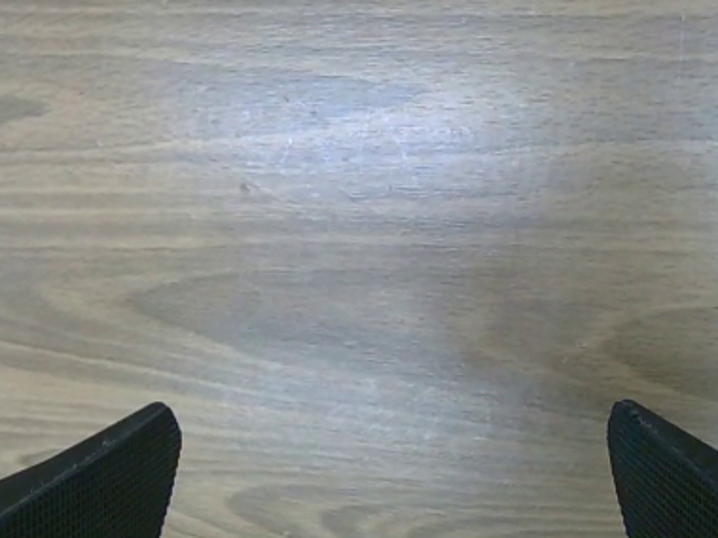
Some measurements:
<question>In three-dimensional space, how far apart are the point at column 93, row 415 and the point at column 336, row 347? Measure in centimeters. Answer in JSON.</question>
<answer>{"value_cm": 10}</answer>
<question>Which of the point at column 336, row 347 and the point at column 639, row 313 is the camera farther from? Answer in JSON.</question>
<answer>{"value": "point at column 336, row 347"}</answer>
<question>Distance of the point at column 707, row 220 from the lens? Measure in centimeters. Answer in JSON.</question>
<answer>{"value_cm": 19}</answer>
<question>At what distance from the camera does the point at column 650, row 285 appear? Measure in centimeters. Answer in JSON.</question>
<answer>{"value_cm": 19}</answer>
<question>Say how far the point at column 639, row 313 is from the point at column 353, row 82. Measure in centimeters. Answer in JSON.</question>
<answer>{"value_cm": 11}</answer>
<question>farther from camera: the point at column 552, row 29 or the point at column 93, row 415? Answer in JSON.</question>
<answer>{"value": "point at column 93, row 415"}</answer>
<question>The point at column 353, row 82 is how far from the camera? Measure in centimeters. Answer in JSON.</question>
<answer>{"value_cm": 22}</answer>
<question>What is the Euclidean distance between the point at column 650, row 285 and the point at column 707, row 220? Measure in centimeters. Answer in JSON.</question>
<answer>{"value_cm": 2}</answer>
